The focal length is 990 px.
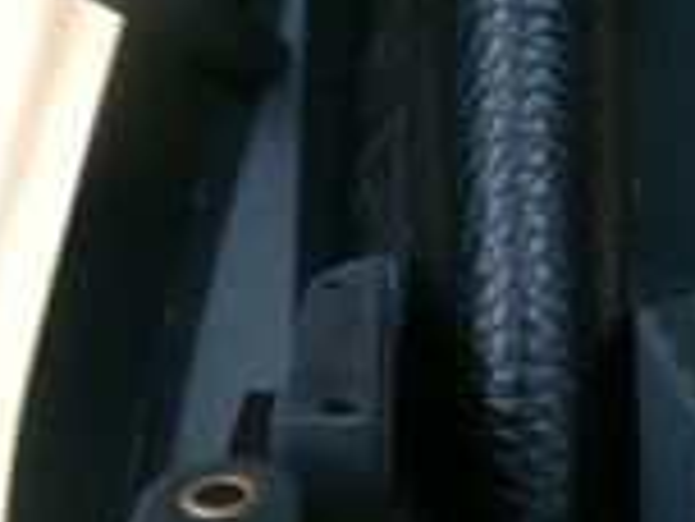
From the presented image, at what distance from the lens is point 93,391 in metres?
0.190

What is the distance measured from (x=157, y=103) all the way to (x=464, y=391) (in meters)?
0.119

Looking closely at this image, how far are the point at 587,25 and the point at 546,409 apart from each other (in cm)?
4.1

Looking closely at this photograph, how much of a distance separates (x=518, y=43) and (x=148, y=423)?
0.125m

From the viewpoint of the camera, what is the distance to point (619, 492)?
90 mm

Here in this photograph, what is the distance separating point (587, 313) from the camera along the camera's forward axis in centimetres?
9.4

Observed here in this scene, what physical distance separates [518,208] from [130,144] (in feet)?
0.368

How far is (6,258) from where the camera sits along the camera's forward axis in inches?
9.87

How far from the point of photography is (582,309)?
0.308ft

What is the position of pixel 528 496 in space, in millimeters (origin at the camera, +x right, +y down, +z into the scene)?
(17, 21, 89)

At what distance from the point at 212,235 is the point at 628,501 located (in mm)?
129

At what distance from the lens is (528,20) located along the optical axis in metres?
0.103

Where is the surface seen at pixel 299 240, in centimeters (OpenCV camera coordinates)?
(-0.9, -0.4, 19.2)

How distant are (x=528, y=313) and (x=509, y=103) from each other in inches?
0.88

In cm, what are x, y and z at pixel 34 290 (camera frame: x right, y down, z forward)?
(-7.5, 0.7, 24.2)

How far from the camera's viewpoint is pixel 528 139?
9.9cm

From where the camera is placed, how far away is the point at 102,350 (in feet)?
0.630

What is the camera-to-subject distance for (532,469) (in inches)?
3.53
